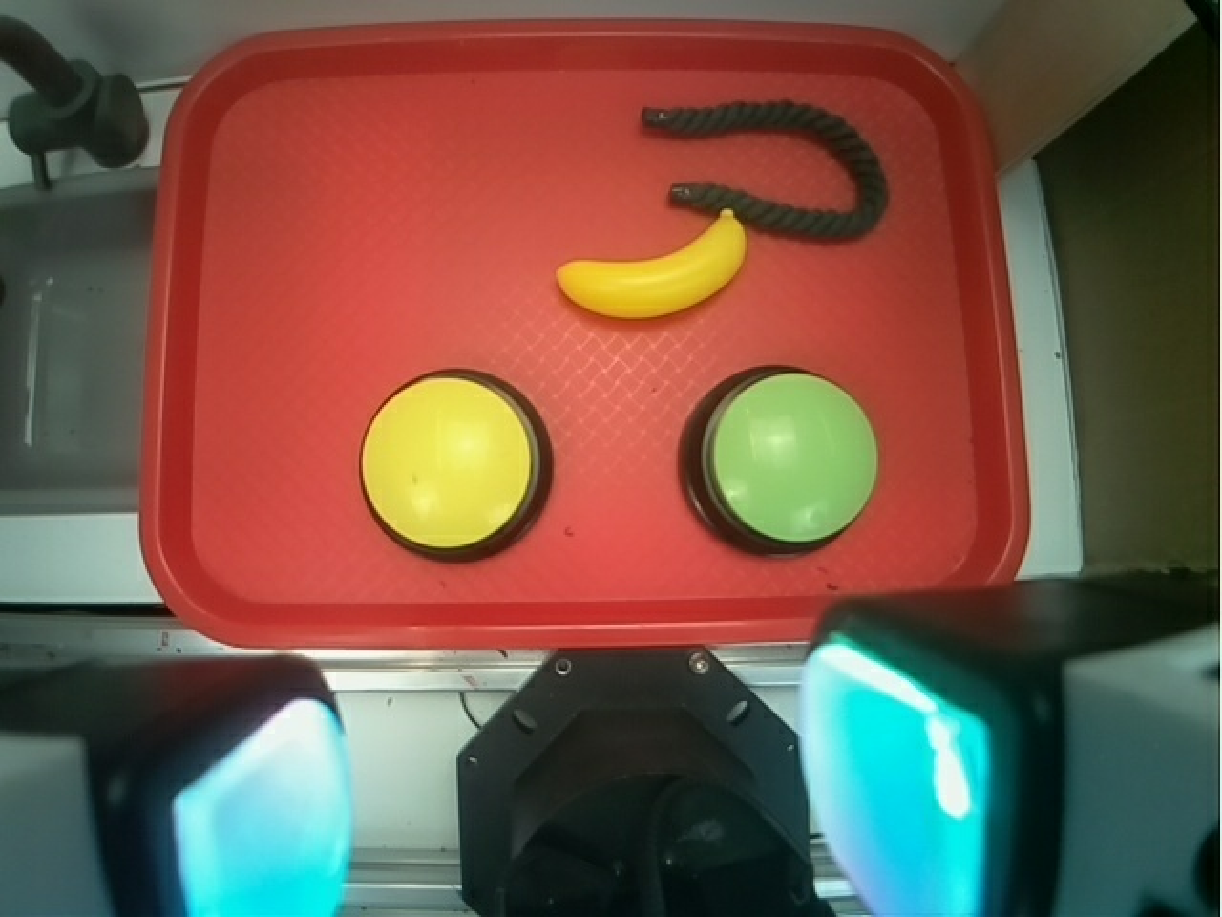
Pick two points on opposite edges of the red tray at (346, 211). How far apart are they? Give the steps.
True span ≈ 41.4 cm
Edge pixels: (149, 336), (1012, 336)
Span in the image = 1012 - 149 = 863 px
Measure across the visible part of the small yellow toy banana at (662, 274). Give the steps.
True span ≈ 8.5 cm
Edge pixels: (576, 303), (746, 246)
Span in the image = sqrt((746 - 576)^2 + (303 - 246)^2) = 179 px
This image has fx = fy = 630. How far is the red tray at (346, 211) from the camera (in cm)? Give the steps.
Distance from the camera = focal length * true span / span in the image = 630 * 41.4 / 863 = 30.2 cm
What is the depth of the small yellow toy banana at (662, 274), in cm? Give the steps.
Distance from the camera = focal length * true span / span in the image = 630 * 8.5 / 179 = 29.9 cm
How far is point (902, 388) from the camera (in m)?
0.303
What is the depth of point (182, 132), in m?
0.300
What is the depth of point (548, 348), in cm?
30.1
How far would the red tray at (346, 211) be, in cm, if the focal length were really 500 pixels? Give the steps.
Distance from the camera = focal length * true span / span in the image = 500 * 41.4 / 863 = 24.0 cm
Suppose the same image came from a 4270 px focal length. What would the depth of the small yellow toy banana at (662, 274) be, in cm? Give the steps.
Distance from the camera = focal length * true span / span in the image = 4270 * 8.5 / 179 = 202.8 cm
